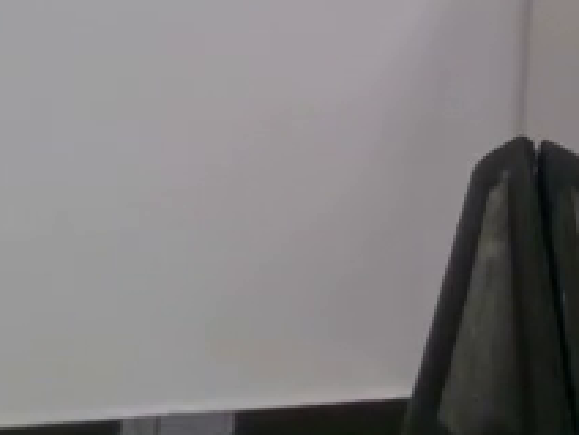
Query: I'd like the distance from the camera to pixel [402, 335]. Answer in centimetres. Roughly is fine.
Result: 97
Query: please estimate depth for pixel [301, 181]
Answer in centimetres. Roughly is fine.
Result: 84
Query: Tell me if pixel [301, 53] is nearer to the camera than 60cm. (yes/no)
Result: No.
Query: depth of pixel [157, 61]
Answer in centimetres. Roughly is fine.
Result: 77
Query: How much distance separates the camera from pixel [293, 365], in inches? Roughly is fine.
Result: 40
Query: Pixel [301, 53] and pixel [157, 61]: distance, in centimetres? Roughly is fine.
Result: 12
